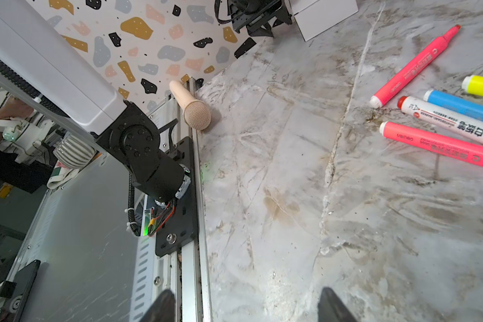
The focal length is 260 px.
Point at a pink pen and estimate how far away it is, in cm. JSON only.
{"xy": [412, 68], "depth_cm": 28.5}
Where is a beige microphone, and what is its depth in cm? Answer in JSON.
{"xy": [197, 113], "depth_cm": 45.4}
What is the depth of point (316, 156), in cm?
30.8
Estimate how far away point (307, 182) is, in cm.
29.5
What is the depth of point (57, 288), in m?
0.46
